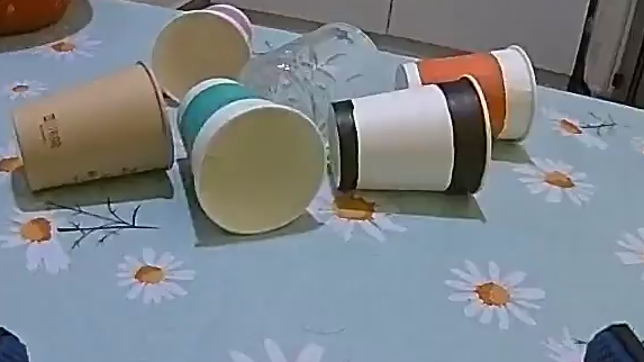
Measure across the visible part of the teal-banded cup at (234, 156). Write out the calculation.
Physical size ≈ 7.6 cm
Opposite edges: (185, 166), (322, 140)
Size in the image = sqrt((322 - 185)^2 + (166 - 140)^2) = 139 px
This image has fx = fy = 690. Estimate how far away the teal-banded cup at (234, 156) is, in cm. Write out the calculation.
Depth = focal length * physical size / size in the image = 690 * 7.6 / 139 = 37.7 cm
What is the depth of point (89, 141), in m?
0.383
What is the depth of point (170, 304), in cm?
32.8
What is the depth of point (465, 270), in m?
0.374
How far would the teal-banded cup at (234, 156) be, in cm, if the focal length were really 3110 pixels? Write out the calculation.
Depth = focal length * physical size / size in the image = 3110 * 7.6 / 139 = 170.0 cm
